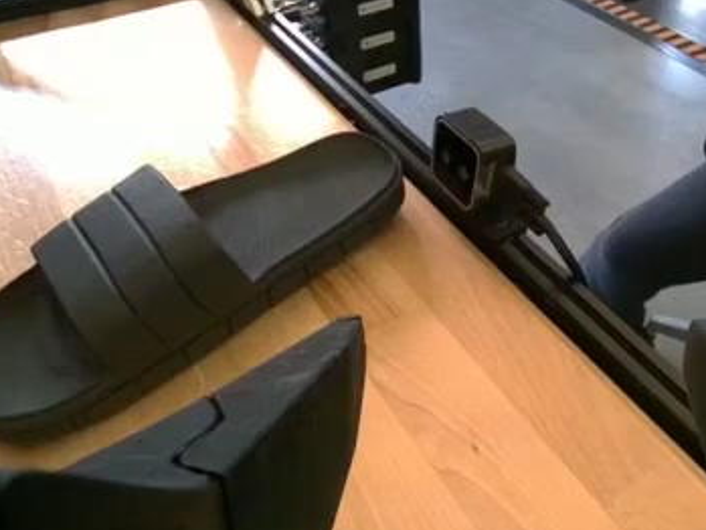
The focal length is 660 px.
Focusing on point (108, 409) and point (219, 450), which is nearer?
point (219, 450)

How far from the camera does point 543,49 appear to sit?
7.054 ft

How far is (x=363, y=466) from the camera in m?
0.290

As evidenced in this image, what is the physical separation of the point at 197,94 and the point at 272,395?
1.569 ft

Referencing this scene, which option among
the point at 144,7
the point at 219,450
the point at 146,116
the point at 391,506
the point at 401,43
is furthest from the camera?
the point at 401,43

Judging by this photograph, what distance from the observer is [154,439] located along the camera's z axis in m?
0.070

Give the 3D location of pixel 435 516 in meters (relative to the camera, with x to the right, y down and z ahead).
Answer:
(0.035, 0.103, 0.270)

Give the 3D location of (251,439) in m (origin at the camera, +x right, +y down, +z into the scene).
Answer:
(-0.010, 0.017, 0.068)

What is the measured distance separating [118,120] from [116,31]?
5.94 inches

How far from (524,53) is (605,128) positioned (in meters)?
0.501

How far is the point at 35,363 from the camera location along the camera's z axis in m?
0.320

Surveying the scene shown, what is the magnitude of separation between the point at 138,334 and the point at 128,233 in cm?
4.8

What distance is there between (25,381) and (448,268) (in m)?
0.206

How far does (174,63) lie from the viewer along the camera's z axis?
0.557 meters

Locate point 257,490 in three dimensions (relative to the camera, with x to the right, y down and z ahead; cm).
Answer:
(-0.9, 2.2, 6.7)

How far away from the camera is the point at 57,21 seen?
62.3 centimetres

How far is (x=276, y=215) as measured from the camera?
14.67 inches

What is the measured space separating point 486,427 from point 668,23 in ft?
8.080

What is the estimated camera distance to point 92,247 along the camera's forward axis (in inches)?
12.69

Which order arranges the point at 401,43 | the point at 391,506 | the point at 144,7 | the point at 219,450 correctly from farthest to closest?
the point at 401,43, the point at 144,7, the point at 391,506, the point at 219,450

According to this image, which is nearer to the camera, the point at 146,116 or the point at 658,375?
the point at 658,375

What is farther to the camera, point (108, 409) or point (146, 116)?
point (146, 116)

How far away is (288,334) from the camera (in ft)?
1.134
